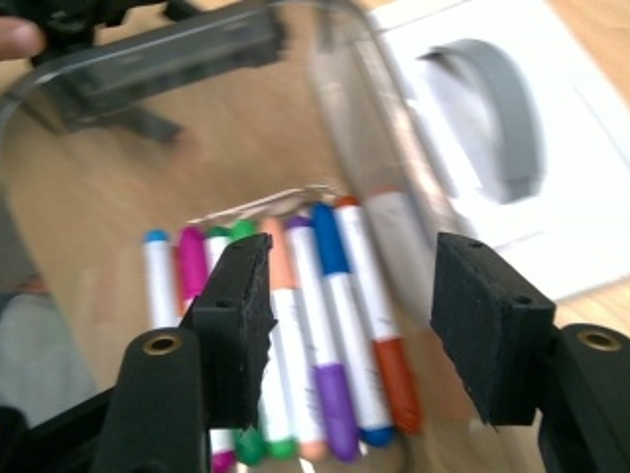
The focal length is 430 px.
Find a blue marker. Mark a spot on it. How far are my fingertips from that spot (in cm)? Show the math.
Where the fingertips would meet: pixel (350, 261), depth ~ 11.2 cm
Blue marker: pixel (365, 379), depth ~ 21.8 cm
Ahead = object depth - fingertip depth = 21.8 - 11.2 = 10.6 cm
Right of the fingertips ~ 1.6 cm
Down from the fingertips ~ 6.6 cm
Straight-line distance = sqrt(ahead**2 + right**2 + down**2) = sqrt(10.6**2 + 1.6**2 + 6.6**2) = 12.6 cm
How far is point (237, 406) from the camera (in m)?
0.075
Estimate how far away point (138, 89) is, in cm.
19.2
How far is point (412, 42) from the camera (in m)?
0.304
